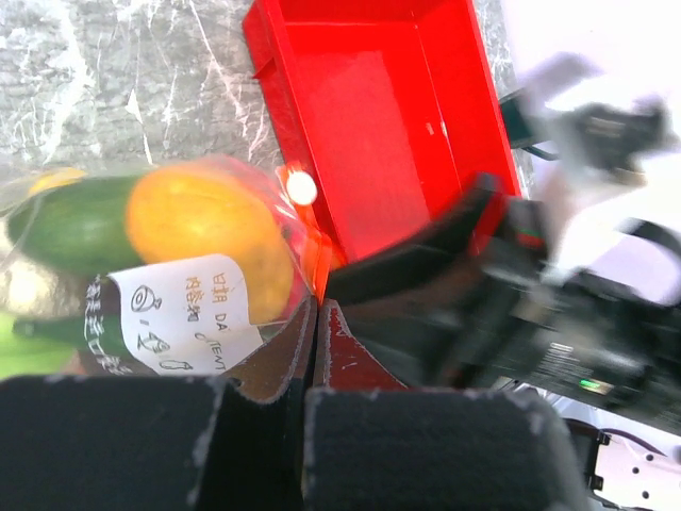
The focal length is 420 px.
- Next: point (223, 245) or point (568, 77), which is closer to the camera? Use a full sentence.
- Of point (223, 245) and point (568, 77), nearest the camera position is point (568, 77).
- Say how much deeper point (205, 118) sits than point (355, 269). Use a full sentence.
- The camera's distance to point (205, 118) is greater than its distance to point (355, 269) by 14.9 cm.
- For point (198, 110) and point (75, 72), which is farther from the camera? Use a full sentence.
- Comparing point (198, 110) with point (75, 72), the object at greater depth is point (198, 110).
- Find the distance between point (549, 99) and the camera. Use a full sentence.
- The estimated depth of point (549, 99) from the camera is 14.2 cm.
